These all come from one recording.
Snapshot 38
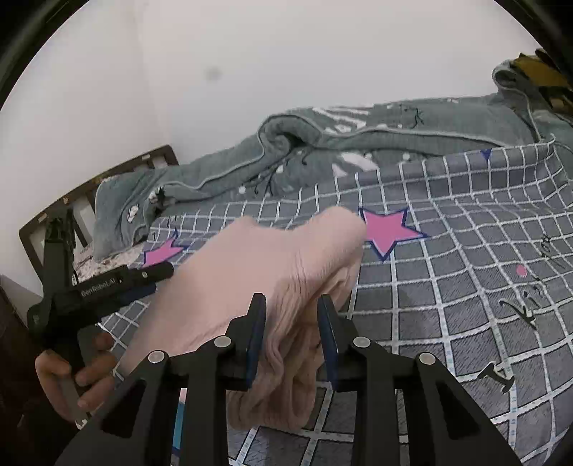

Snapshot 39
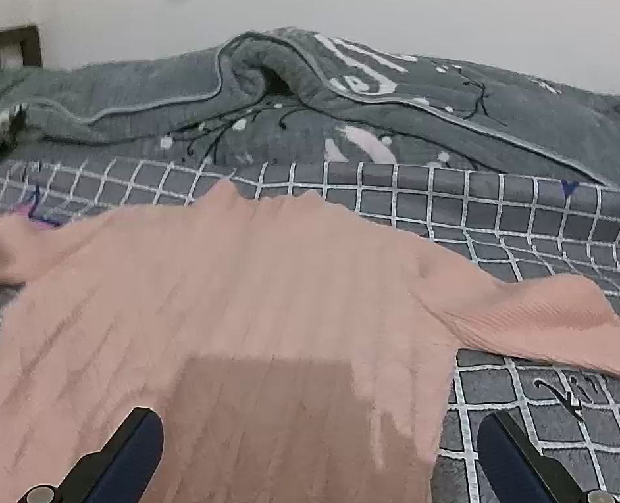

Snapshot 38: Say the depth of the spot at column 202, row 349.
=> That's 7.0 centimetres.
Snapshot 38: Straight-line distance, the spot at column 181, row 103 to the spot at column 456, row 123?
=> Approximately 119.9 centimetres.
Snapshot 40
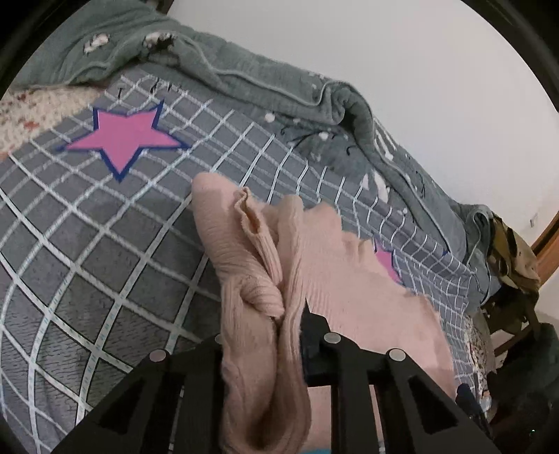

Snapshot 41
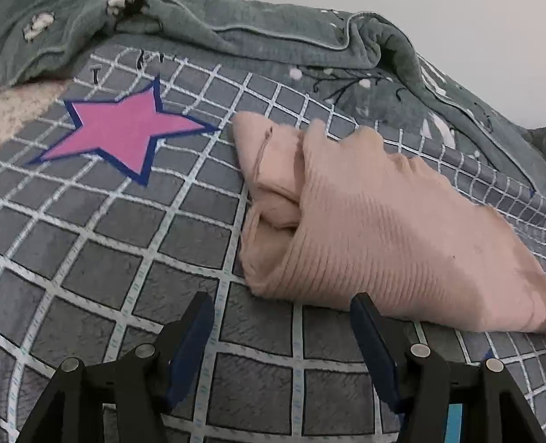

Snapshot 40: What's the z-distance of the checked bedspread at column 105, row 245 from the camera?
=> Around 12.2 centimetres.
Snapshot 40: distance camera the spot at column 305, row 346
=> Roughly 8.0 centimetres.
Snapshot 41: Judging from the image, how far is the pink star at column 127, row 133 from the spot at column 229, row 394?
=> It's about 22.4 centimetres.
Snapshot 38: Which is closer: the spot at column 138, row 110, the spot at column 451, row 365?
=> The spot at column 451, row 365 is nearer.
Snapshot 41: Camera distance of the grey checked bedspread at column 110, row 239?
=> I'd estimate 13.2 centimetres.
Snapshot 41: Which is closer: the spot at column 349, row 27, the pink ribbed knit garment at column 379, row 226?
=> Should be the pink ribbed knit garment at column 379, row 226.
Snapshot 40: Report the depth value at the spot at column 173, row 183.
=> I'd say 20.3 centimetres.
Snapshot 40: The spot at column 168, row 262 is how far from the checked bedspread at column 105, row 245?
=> Close to 5.3 centimetres.
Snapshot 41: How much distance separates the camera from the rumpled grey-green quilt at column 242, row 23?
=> Around 33.3 centimetres.
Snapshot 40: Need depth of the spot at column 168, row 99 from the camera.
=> About 25.6 centimetres from the camera.
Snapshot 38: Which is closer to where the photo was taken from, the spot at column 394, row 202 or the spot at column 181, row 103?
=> That's the spot at column 394, row 202.
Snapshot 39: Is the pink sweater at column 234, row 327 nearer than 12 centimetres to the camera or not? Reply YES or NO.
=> NO.
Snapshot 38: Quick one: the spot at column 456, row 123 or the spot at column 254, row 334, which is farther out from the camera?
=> The spot at column 456, row 123 lies farther out.
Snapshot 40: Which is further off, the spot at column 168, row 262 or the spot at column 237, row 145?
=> The spot at column 237, row 145 lies farther out.
